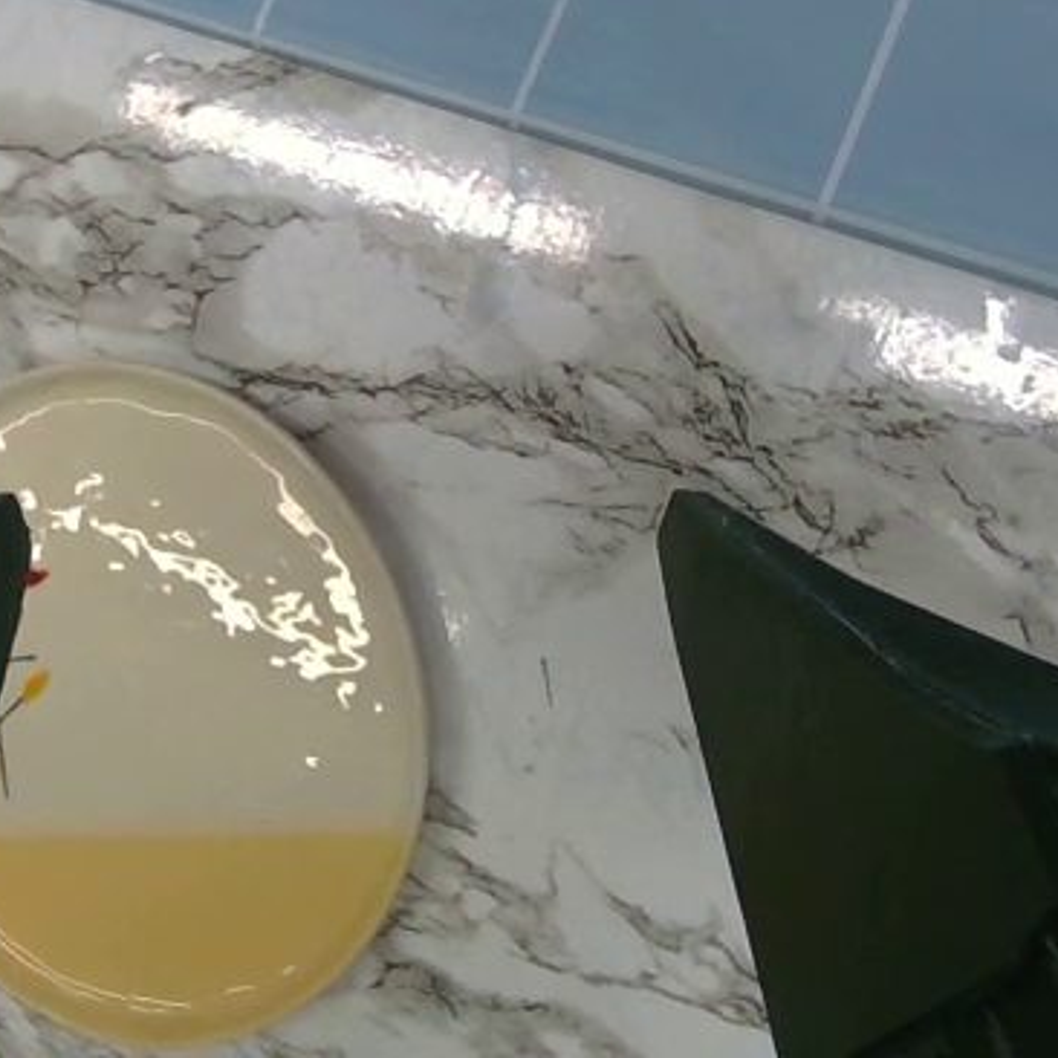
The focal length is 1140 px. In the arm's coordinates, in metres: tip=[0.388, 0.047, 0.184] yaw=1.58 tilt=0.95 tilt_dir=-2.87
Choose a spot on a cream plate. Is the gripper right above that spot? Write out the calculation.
Cream plate: pixel (192, 828)
Where the gripper would land: (578, 460)
Offset right in the picture ≈ -0.119 m
Offset up in the picture ≈ -0.111 m
Picture right, in the arm's axes = (cos(yaw), sin(yaw)) = (cos(1.58), sin(1.58)) = (-0.009, 1.000)
Picture up, in the arm's axes = (-sin(yaw), cos(yaw)) = (-1.000, -0.009)
Move = offset right × picture right + offset up × picture up = -0.119 × (-0.009, 1.000) + (-0.111) × (-1.000, -0.009) = (0.112, -0.118) m
Goal = tip + move = (0.388, 0.047) + (0.112, -0.118) = (0.500, -0.071) m
Length of the move = √(0.112² + (-0.118)²) = 0.163 m
Lined up (within 0.02 m)? 0.163 ≥ 0.02, so no
